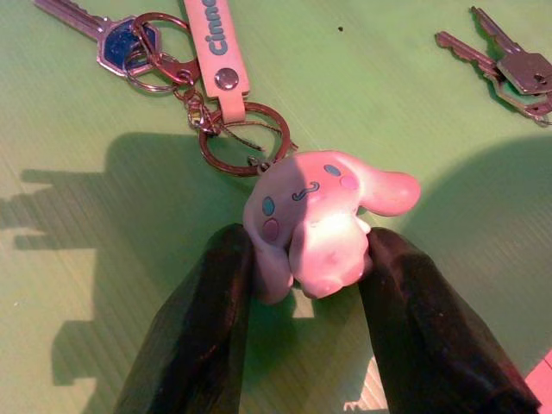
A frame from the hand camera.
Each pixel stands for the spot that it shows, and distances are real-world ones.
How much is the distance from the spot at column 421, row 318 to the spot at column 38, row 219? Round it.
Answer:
11cm
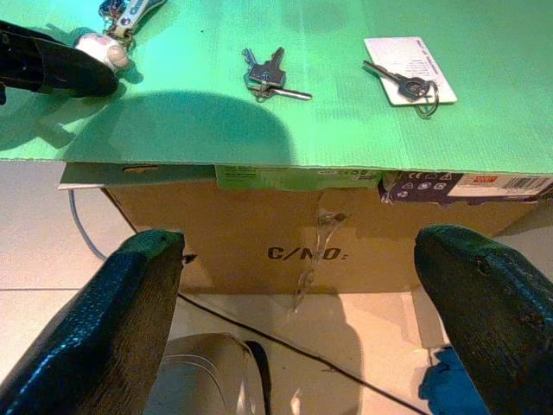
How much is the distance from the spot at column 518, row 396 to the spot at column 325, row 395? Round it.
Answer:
68cm
